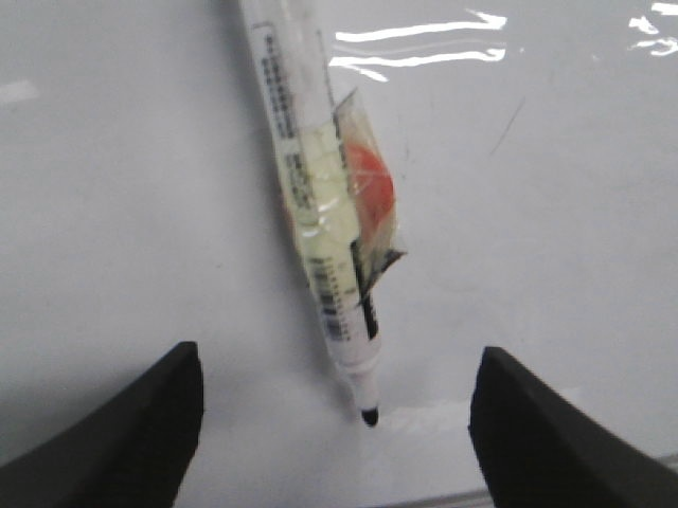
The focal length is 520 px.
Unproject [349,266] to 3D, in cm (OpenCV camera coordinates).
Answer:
(0.2, 0.8, 12.5)

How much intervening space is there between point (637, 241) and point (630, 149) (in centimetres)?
2.9

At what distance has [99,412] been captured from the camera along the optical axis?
8.2 centimetres

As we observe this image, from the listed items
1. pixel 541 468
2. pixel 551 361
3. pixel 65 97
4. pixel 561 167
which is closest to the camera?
pixel 541 468

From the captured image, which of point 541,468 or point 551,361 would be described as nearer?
point 541,468

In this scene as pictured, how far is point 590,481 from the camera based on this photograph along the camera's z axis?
6.9cm

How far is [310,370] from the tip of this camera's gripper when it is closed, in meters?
0.045

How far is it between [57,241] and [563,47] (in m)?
0.141

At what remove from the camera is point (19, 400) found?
0.150m

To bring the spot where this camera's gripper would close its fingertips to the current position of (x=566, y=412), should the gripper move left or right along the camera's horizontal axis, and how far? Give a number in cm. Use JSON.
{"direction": "right", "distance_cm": 3.8}

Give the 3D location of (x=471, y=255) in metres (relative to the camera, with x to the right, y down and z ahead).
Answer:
(0.039, 0.007, 0.154)

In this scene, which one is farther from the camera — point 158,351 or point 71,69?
point 158,351

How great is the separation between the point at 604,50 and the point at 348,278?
0.092 meters

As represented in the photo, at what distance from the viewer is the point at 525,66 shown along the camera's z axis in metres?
0.138

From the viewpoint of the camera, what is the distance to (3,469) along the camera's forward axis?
68 millimetres

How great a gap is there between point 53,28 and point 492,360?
0.402 ft

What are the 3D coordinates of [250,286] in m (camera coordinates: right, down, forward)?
(-0.025, 0.015, 0.148)

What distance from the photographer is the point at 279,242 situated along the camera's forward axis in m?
0.146

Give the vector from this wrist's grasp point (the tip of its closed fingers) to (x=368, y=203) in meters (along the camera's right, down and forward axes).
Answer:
(0.007, -0.040, 0.012)

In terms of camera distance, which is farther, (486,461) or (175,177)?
(175,177)

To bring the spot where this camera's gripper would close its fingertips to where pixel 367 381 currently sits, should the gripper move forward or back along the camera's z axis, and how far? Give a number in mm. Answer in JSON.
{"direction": "forward", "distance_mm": 24}

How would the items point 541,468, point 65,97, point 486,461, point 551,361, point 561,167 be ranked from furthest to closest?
point 551,361 → point 561,167 → point 65,97 → point 486,461 → point 541,468

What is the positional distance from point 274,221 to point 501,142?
2.60 inches

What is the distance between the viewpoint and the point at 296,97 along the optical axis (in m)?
0.110

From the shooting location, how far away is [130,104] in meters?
0.129

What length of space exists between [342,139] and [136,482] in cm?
7.9

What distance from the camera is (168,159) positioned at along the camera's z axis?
0.441ft
